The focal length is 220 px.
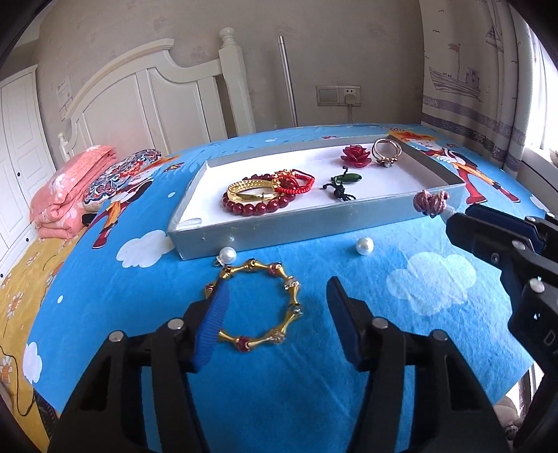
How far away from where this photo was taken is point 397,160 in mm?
272

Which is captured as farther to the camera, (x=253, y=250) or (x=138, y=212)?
(x=138, y=212)

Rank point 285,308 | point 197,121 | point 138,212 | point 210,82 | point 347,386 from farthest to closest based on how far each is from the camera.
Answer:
point 197,121, point 210,82, point 138,212, point 285,308, point 347,386

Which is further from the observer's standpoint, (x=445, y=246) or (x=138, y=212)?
(x=138, y=212)

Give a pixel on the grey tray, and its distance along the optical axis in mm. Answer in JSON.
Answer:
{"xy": [296, 233], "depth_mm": 174}

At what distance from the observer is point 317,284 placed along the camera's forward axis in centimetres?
14.4

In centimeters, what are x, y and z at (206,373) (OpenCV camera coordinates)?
(-4.2, 8.6, 10.2)

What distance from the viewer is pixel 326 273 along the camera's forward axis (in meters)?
0.15

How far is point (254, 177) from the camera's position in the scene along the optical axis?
259 mm

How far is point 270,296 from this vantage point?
5.61 inches

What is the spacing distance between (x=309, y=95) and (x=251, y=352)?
34.42 inches

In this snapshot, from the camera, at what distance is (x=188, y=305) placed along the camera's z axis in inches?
5.65

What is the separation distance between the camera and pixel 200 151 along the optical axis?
444 millimetres

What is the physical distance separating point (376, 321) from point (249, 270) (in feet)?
0.35

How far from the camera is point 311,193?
23.3 cm

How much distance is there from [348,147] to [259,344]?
0.27 metres

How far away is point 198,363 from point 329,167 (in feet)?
0.88

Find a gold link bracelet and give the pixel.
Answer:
(260, 307)

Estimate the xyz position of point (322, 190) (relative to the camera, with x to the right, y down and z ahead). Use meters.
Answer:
(0.049, -0.044, 0.236)
